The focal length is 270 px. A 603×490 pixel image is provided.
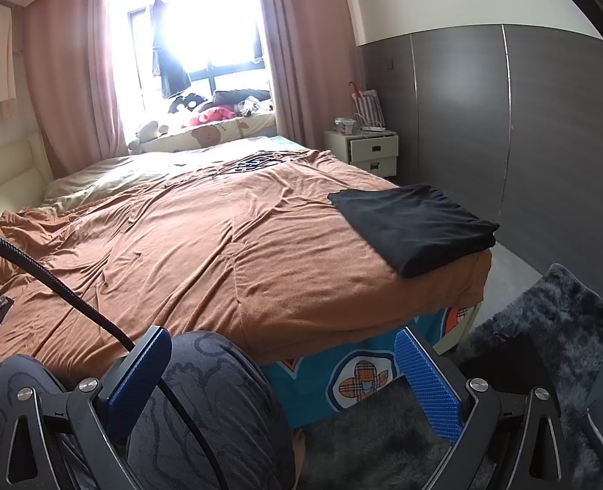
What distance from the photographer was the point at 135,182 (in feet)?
4.13

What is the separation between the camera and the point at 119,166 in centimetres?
152.8

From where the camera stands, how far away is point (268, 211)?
0.71 m

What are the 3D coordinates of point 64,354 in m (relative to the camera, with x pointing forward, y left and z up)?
(0.332, 0.434, -0.200)

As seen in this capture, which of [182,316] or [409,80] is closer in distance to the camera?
[182,316]

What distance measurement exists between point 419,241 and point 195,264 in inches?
17.51

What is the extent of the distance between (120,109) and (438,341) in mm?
2494

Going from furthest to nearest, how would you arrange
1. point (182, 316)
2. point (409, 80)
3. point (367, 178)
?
point (409, 80), point (367, 178), point (182, 316)

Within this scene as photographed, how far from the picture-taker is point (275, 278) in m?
0.48

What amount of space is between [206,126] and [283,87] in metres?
0.67

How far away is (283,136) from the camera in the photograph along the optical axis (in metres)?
2.04

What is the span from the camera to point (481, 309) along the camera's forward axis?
87.8 centimetres

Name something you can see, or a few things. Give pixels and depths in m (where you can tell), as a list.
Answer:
- dark shaggy rug (547, 319)
- bed (209, 254): 0.572 m
- black folded garment (415, 224): 0.522 m

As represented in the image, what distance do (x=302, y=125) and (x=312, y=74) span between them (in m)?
0.46

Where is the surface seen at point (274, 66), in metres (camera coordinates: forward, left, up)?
(1.797, 0.185, 1.391)

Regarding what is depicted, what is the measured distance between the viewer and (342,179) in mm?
916

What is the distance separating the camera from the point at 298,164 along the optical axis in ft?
3.42

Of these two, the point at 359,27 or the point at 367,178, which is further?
the point at 359,27
